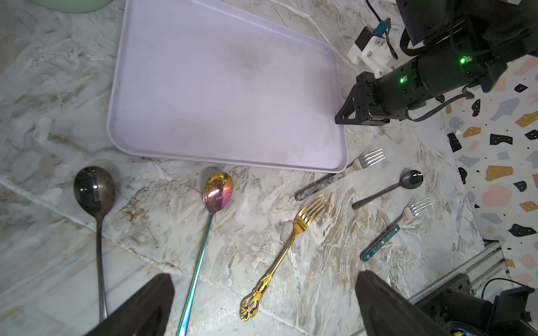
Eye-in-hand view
[request] Could you check if the lilac tray at pixel (227, 87) is to the left or right of the grey-handled fork at pixel (340, 174) in this image?
[reply] left
[request] The teal-handled fork at pixel (398, 226) stays where it is. Does the lilac tray at pixel (227, 87) need to be moved left or right to reach it?
[reply] right
[request] With the dark spoon at pixel (94, 186) as the reference, is the lilac tray at pixel (227, 87) to its left or right in the image?
[reply] right
[request] Going by the image alone, is the iridescent spoon at pixel (218, 189) on the right or the left of the teal-handled fork at pixel (398, 226)?
[reply] left
[request] Can you tell whether the dark spoon at pixel (94, 186) is farther from the camera or closer to it than the lilac tray at pixel (227, 87)?
[reply] closer
[request] In the image, should the teal-handled fork at pixel (398, 226) move up or down to reach the lilac tray at pixel (227, 87)?
[reply] up
[request] Would the gripper fingertips undershoot the iridescent spoon at pixel (218, 189) given a forward move of 8.1 centimetres? Reply YES or NO.
[reply] YES
[request] depth check: moving the teal-handled fork at pixel (398, 226) to the iridescent spoon at pixel (218, 189), does it go closer to the camera or farther from it?
[reply] closer
